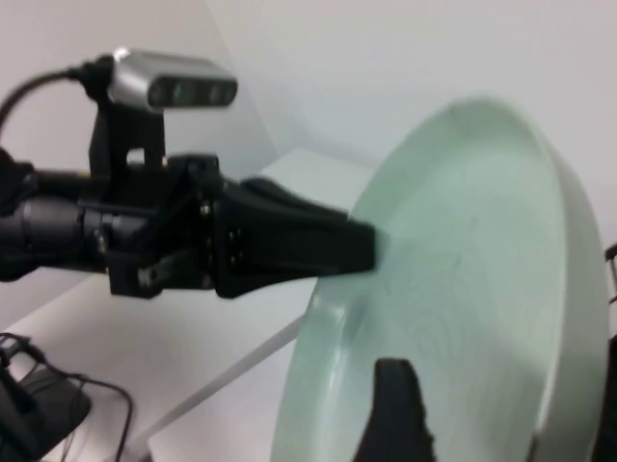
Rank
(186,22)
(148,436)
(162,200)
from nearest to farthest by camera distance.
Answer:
(162,200) < (148,436) < (186,22)

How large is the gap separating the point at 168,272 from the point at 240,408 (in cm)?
42.5

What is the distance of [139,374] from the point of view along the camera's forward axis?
75.3cm

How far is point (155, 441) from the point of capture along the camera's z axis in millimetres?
656

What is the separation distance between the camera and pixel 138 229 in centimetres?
25.6

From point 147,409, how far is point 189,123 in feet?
1.824

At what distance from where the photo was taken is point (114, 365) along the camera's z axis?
79.1 cm

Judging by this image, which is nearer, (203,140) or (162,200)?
(162,200)

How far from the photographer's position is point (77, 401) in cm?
74.2

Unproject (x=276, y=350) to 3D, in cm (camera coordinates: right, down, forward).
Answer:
(-2.9, 13.8, 70.3)

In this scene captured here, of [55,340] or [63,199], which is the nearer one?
[63,199]

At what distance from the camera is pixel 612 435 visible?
1.489 feet

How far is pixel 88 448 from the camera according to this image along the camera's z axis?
68.6 cm

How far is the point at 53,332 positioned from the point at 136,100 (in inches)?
29.92

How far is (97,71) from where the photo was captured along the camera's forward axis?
0.260 metres

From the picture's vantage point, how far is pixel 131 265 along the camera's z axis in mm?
247

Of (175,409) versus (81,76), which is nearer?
(81,76)

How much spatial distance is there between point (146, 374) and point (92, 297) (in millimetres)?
258

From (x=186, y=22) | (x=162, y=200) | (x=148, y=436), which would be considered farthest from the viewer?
(x=186, y=22)

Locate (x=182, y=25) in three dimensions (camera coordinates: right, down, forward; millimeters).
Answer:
(-203, -368, 1011)

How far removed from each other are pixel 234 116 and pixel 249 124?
3.6 centimetres

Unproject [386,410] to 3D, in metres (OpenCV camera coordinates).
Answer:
(0.014, 0.027, 0.092)

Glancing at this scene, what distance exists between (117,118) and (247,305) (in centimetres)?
53.7
